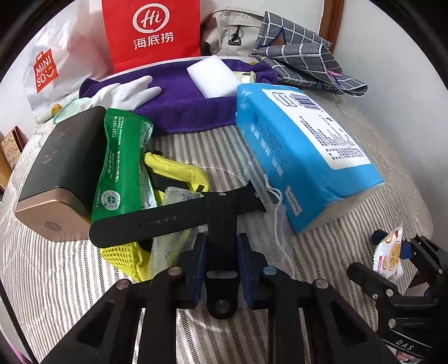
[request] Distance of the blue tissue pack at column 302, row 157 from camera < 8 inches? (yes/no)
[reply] yes
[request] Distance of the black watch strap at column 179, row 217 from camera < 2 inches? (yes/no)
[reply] no
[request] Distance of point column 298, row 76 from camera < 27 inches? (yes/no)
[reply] yes
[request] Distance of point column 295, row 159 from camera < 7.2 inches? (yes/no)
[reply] yes
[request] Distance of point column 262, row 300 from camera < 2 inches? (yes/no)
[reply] no
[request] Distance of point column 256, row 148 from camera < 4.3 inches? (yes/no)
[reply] no
